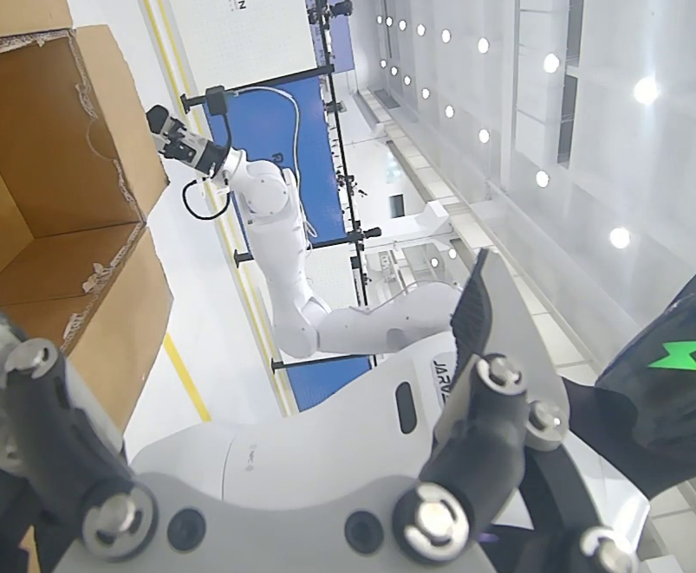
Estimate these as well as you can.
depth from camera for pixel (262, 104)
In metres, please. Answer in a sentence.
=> Measured from the camera, pixel (262, 104) is 2.97 m away.
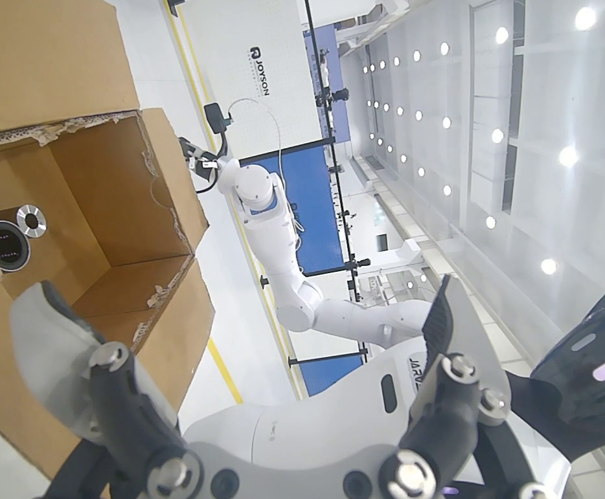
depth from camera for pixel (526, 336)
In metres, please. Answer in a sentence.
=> Measured from the camera, pixel (526, 336) is 5.41 m away.
